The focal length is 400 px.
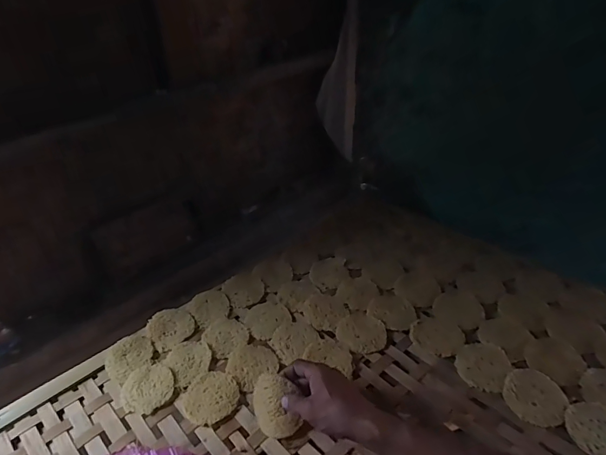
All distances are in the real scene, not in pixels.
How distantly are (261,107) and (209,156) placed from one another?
0.632 ft

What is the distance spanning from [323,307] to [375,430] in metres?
0.277

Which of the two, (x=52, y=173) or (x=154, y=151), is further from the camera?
(x=154, y=151)

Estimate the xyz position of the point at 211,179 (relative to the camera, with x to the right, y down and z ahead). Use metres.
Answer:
(-0.239, -0.126, 1.036)

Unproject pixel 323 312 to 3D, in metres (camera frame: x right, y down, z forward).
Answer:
(0.034, 0.146, 0.696)

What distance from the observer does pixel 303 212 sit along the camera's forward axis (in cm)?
110.9

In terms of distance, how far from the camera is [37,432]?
0.544 m

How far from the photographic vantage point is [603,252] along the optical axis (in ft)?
3.374

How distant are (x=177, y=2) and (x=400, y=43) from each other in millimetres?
454

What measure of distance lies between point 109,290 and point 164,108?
42.5cm

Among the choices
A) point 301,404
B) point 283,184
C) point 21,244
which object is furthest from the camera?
point 283,184

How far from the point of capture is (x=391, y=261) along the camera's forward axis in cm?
79.5

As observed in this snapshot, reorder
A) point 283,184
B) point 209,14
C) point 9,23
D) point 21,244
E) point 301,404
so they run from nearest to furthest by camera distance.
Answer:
1. point 301,404
2. point 9,23
3. point 21,244
4. point 209,14
5. point 283,184

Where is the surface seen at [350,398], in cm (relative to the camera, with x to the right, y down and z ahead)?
(5.4, 19.7, 46.8)

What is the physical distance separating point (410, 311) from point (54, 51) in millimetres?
784

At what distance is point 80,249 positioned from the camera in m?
0.843

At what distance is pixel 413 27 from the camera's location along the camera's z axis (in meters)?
0.767

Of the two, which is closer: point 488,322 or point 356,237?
point 488,322

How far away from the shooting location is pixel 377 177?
37.07 inches

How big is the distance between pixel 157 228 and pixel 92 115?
0.286 m

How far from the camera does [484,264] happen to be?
771 millimetres

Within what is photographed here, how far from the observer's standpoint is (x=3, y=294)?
77.1 centimetres

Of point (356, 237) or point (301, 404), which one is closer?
point (301, 404)
